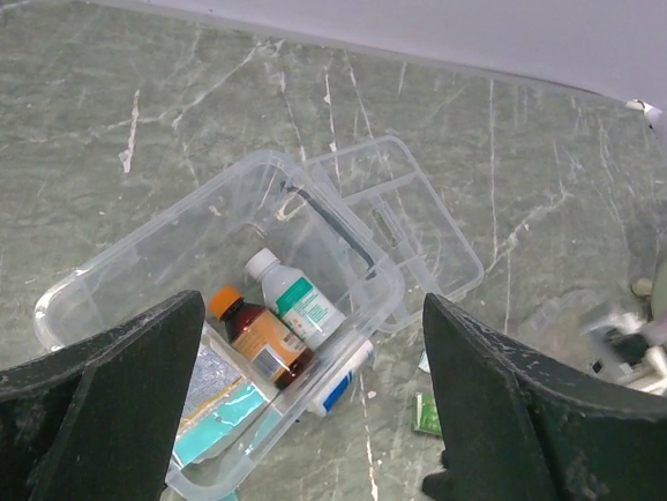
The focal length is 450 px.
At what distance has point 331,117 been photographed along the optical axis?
55.9 centimetres

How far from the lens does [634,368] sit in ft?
0.837

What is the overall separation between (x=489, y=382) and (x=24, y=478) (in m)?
0.083

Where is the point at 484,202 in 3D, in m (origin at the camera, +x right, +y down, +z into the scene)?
(0.195, -0.062, 0.585)

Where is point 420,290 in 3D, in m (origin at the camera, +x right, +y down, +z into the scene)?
(0.096, 0.044, 0.501)

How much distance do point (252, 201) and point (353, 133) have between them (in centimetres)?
19.9

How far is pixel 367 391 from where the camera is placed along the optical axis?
17.19 inches

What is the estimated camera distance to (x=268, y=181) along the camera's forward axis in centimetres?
39.6

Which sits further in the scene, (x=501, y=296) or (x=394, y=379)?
(x=501, y=296)

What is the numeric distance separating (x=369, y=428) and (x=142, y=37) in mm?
495

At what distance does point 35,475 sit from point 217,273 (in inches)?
14.62

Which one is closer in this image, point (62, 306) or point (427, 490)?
point (62, 306)

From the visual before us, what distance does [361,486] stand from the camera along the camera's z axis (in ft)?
1.315

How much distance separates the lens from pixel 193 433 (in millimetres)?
350

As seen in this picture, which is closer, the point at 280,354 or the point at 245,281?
the point at 280,354

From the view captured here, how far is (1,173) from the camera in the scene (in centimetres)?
40.6

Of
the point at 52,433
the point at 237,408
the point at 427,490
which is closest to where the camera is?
the point at 52,433

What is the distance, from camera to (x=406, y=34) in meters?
0.635

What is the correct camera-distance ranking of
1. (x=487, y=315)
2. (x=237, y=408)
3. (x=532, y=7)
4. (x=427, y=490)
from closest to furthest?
(x=427, y=490)
(x=237, y=408)
(x=487, y=315)
(x=532, y=7)

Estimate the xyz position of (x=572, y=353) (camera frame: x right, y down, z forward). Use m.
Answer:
(0.285, 0.123, 0.535)

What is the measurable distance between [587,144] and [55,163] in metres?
0.728

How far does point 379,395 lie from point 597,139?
0.570 m

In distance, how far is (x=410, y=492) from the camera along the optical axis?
1.353 ft
